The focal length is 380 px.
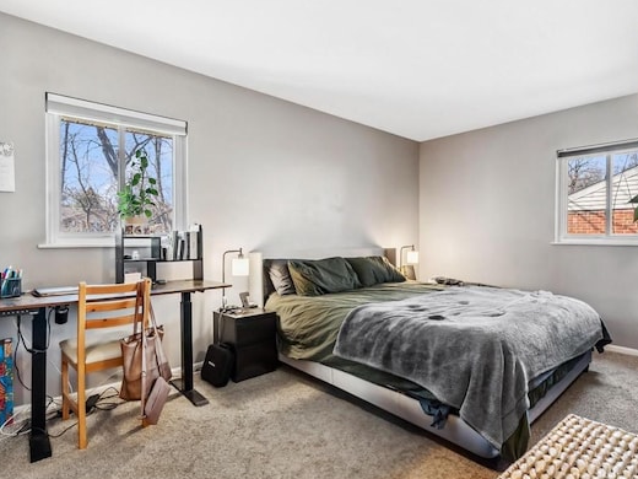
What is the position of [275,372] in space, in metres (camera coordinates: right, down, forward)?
(-0.37, 1.14, 3.24)

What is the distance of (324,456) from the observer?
200cm

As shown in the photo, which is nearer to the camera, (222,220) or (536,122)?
(222,220)

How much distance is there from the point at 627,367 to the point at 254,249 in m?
3.57

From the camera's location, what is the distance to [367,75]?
3.35m

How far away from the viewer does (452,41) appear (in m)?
2.74

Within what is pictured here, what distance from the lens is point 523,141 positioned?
443 centimetres

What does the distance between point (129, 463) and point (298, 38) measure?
285cm

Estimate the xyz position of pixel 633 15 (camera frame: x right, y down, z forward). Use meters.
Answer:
(2.06, -1.47, 2.38)

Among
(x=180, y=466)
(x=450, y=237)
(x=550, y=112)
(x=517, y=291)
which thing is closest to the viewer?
(x=180, y=466)

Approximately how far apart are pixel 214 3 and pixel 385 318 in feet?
7.47

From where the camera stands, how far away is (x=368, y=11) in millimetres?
2419

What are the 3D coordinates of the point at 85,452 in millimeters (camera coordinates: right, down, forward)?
(-1262, 1153, 2081)

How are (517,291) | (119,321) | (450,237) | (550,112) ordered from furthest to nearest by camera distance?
(450,237)
(550,112)
(517,291)
(119,321)

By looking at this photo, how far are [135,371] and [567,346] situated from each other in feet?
8.97

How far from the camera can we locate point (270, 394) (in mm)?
2796

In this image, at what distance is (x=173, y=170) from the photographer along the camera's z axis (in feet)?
10.9

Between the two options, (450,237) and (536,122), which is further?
(450,237)

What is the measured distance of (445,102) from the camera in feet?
13.0

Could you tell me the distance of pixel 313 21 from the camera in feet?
8.29

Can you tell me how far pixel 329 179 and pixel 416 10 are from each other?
2251mm

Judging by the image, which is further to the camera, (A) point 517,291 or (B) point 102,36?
(A) point 517,291

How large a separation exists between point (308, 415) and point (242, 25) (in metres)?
2.65
